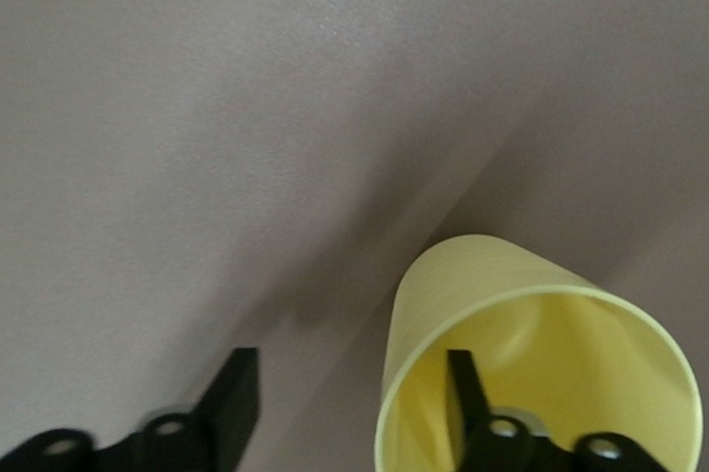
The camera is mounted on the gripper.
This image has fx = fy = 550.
Prompt: how far from the cup at x=550, y=319 are the gripper tips right now
(in cm)
Response: roughly 8.1 cm

